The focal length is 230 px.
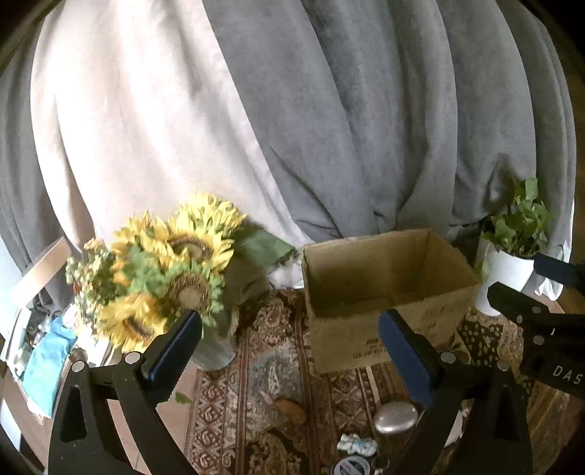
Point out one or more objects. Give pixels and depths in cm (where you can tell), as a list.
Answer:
- open cardboard box (387, 292): 40.6 cm
- small pale figurine (356, 446)
- patterned rug (270, 369): 32.9 cm
- white pot (512, 252)
- small brown leaf (290, 409): 26.0 cm

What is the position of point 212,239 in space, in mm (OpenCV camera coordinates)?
(-89, -10, 252)

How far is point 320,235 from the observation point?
0.47 m

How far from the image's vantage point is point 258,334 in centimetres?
39.5

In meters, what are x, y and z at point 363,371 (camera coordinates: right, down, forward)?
(0.116, 0.192, 0.298)

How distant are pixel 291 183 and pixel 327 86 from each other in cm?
20.2

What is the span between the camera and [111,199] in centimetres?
29.9

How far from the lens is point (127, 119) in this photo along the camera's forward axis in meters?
0.24

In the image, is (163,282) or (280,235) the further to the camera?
(280,235)

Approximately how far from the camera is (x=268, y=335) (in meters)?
0.39

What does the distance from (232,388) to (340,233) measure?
12.90 inches

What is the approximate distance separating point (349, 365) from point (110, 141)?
0.52m

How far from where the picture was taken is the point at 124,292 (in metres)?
0.17

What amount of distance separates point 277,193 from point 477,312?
18.50 inches

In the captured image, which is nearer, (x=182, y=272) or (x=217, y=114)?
(x=182, y=272)

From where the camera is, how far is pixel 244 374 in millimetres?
326

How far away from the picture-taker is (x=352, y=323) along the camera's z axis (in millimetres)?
227
